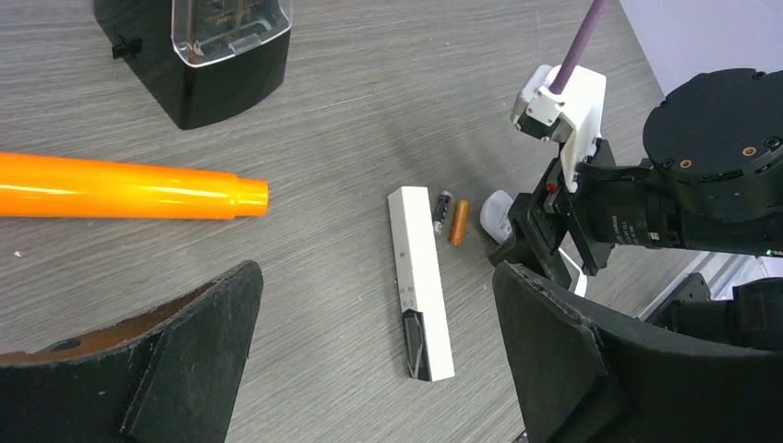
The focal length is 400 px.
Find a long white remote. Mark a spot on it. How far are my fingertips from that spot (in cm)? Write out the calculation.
Where the fingertips would meet: pixel (382, 271), depth ≈ 14.9 cm
Long white remote: pixel (420, 281), depth ≈ 30.8 cm
Ahead = object depth - fingertip depth = 30.8 - 14.9 = 15.9 cm
Right of the fingertips ≈ 2.6 cm
Down from the fingertips ≈ 2.7 cm
Distance = sqrt(ahead^2 + right^2 + down^2) = sqrt(15.9^2 + 2.6^2 + 2.7^2) = 16.3 cm
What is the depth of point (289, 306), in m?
0.285
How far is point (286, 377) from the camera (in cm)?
27.3
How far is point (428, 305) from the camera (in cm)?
30.6
